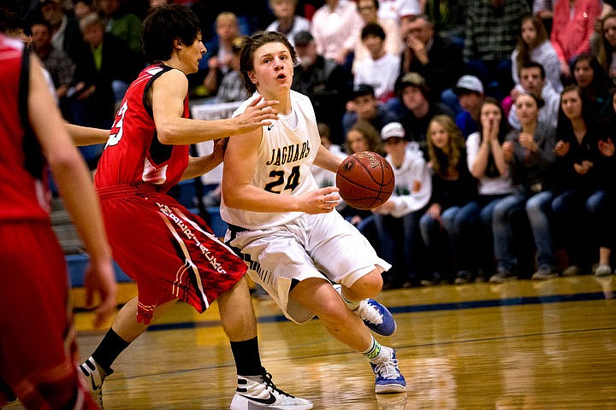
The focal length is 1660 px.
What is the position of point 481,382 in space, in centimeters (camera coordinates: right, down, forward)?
(82, 84, 788)

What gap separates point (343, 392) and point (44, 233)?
385 centimetres

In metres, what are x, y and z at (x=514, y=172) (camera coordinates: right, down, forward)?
(1.97, -0.31, 15.89)

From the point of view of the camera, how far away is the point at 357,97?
685 inches

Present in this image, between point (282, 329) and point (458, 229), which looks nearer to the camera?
point (282, 329)

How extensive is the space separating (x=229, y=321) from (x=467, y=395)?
3.70 ft

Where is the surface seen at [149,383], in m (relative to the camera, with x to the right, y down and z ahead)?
(-0.91, 1.03, 9.59)

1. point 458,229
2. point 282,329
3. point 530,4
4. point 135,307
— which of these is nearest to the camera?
point 135,307

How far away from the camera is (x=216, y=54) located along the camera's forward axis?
2242 cm

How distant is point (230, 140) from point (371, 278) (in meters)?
0.95

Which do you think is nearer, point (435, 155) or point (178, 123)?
point (178, 123)

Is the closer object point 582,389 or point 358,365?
point 582,389

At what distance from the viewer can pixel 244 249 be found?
838 cm

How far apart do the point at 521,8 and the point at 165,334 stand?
657cm

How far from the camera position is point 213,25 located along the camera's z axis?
929 inches

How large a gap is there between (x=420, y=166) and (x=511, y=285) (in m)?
2.10

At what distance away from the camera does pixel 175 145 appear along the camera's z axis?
7.91 metres

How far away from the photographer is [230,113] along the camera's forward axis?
1603cm

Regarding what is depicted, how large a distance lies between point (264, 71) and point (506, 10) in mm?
10456

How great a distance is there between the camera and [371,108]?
17.3m

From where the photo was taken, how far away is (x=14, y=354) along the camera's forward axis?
14.9 ft

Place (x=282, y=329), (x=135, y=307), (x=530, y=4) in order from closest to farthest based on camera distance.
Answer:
(x=135, y=307) → (x=282, y=329) → (x=530, y=4)

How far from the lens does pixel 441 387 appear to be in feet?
25.8
